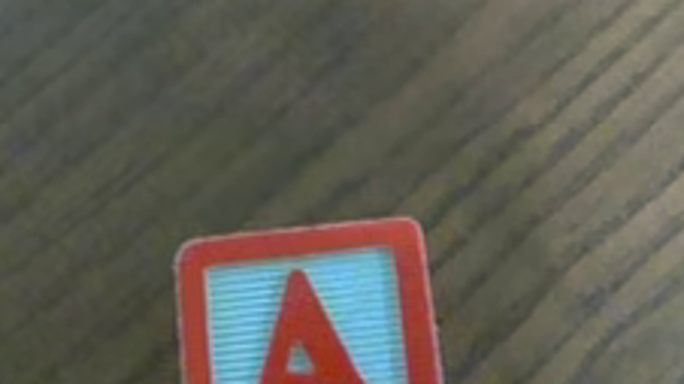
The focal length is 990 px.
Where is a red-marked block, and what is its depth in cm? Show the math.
Pixel: (310, 355)
Opposite edges: (183, 373), (436, 347)
Size in pixels = sqrt((436 - 183)**2 + (373 - 347)**2) = 254 px
True size ~ 3.0 cm
Depth = focal length * true size / size in pixels = 990 * 3.0 / 254 = 11.7 cm
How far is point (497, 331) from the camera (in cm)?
14.5
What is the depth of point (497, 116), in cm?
15.5
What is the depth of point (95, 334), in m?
0.144
